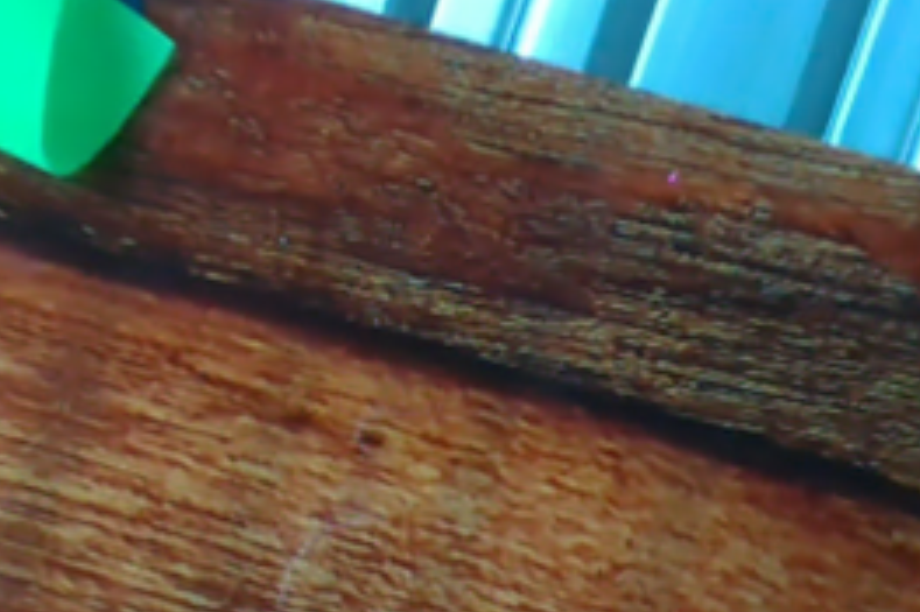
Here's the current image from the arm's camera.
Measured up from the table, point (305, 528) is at 0.0cm.
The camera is 30.6cm above the table.
